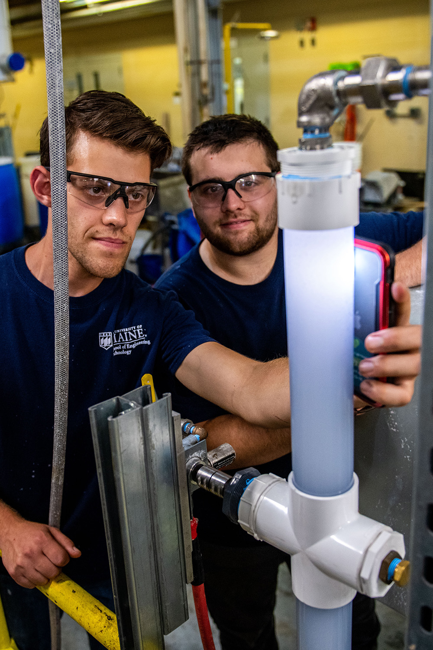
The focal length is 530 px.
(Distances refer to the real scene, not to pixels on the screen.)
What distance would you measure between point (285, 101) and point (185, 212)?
2.81m

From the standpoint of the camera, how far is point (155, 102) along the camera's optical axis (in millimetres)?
5918

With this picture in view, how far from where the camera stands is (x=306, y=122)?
0.46 meters

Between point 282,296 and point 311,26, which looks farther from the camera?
point 311,26

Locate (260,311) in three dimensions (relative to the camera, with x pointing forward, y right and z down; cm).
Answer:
(131, 11, -3)

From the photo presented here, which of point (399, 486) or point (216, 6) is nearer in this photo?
point (399, 486)

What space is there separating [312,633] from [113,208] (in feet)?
2.57

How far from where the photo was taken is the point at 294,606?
75.5 inches

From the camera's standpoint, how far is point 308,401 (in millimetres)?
501

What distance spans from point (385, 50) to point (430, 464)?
4493mm

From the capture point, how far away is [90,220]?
105 centimetres

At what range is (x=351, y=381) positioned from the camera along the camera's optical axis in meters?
0.51

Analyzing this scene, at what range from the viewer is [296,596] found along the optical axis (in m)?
0.59

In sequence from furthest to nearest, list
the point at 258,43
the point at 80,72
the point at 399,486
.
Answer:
the point at 80,72 → the point at 258,43 → the point at 399,486

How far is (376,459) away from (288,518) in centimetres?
35

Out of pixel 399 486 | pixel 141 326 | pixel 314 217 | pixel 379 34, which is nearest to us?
pixel 314 217

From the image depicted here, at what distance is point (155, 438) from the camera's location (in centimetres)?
59

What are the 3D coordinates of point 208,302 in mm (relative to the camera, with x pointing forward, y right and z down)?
(1310, -20, -55)

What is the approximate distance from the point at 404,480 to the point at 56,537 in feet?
1.83

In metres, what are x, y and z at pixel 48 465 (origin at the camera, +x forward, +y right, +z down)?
(1.11, -0.35, 0.29)

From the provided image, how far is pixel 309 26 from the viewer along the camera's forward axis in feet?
14.8

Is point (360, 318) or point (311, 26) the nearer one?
point (360, 318)

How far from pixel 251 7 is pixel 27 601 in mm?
5085
